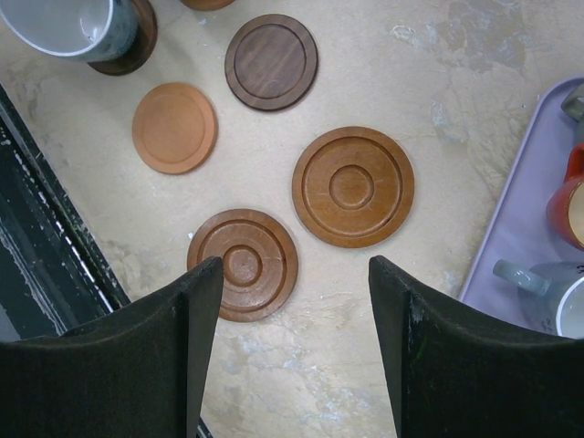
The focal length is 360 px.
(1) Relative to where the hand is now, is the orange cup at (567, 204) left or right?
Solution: Pretty sure it's right.
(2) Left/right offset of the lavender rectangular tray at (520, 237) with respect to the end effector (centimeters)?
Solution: 19.4 centimeters right or so.
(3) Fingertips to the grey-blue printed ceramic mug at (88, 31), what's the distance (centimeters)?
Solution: About 36.4 centimeters.
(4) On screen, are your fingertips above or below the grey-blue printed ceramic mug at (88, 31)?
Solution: The fingertips appear below the grey-blue printed ceramic mug at (88, 31) in the image.
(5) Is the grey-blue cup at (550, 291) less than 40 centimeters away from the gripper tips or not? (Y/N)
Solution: Y
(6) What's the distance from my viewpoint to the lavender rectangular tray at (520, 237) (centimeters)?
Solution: 30.7 centimeters, roughly.
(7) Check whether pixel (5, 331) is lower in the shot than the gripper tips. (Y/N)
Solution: Y.
